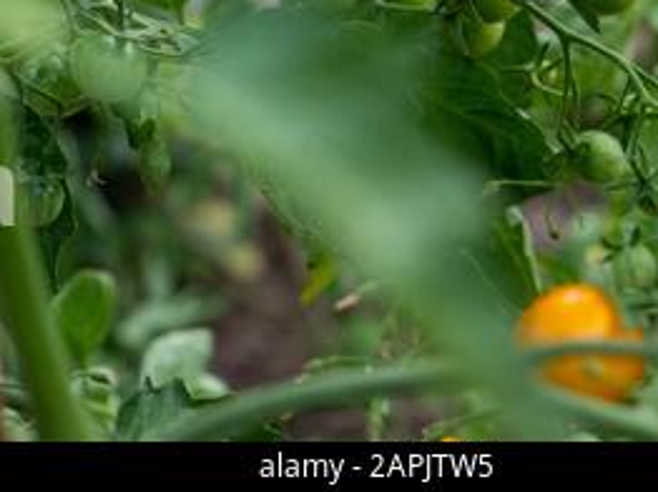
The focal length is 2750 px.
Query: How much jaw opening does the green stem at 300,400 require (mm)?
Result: Roughly 6 millimetres.
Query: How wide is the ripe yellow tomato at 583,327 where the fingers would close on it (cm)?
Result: Roughly 3.0 centimetres.
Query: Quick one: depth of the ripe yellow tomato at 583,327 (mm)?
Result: Roughly 642 millimetres.
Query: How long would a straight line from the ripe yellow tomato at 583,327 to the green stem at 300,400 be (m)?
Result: Roughly 0.102 metres.
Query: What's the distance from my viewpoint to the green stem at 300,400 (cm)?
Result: Roughly 56.2 centimetres.
